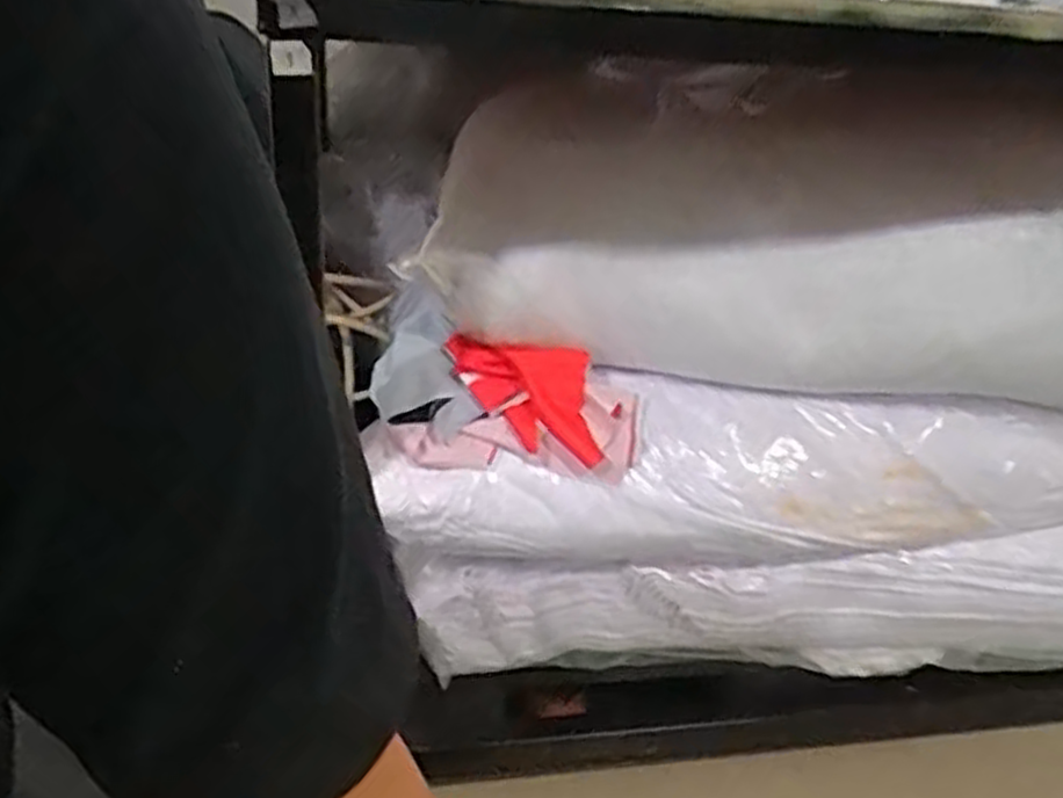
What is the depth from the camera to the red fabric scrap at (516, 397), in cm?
89.2
